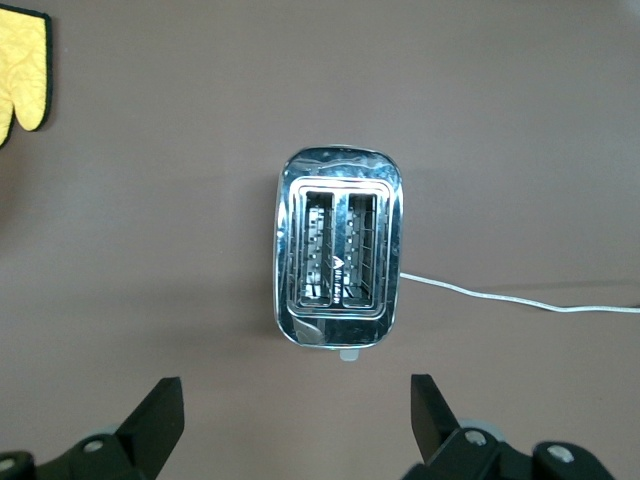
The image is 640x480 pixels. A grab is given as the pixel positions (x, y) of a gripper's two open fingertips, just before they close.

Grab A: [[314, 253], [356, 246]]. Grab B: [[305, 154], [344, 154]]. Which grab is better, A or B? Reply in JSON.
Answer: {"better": "A", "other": "too_narrow"}

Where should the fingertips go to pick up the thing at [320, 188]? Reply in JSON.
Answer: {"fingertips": [[320, 247], [350, 247]]}

